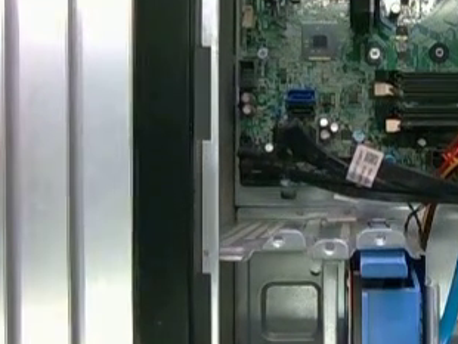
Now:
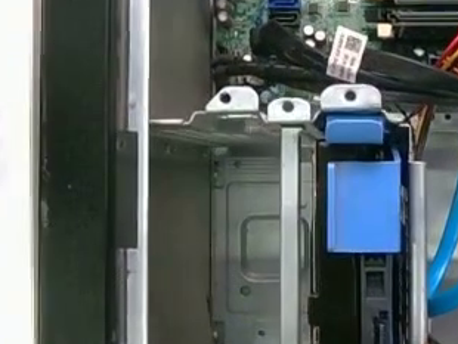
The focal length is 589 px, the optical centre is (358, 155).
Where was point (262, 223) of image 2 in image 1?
[280, 289]
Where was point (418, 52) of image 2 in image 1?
[421, 142]
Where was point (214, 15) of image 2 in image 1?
[239, 106]
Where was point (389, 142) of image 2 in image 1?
[410, 272]
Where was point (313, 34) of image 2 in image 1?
[328, 126]
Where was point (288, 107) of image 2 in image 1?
[330, 247]
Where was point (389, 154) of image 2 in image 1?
[410, 281]
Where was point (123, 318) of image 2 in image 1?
out of view
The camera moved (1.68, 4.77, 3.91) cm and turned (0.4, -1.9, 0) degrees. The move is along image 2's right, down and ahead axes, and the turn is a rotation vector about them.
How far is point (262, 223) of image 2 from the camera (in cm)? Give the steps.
In image 1: (280, 289)
Lens distortion: small
Without the rotation = (280, 289) rotated by (-0.4, 1.9, 0) degrees = (300, 293)
Parallax in y = 293 - 223 = 70 px
Pixels from centre = 293 - 155 = 138 px
Depth = (focal length * move down - pixels from centre * move ahead) / parallax = (589 * 4.77 - 138 * 3.91) / 70 = (2809.53 - 539.58) / 70 = 2269.95 / 70 = 32.4 cm
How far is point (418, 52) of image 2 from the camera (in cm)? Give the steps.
In image 1: (421, 142)
Lens distortion: small
Without the rotation = (421, 142) rotated by (-0.4, 1.9, 0) degrees = (441, 146)
Parallax in y = 146 - 52 = 94 px
Pixels from centre = 146 - 155 = -9 px
Depth = (focal length * move down - pixels from centre * move ahead) / parallax = (589 * 4.77 - (-9) * 3.91) / 94 = (2809.53 - (-35.19)) / 94 = 2844.72 / 94 = 30.3 cm
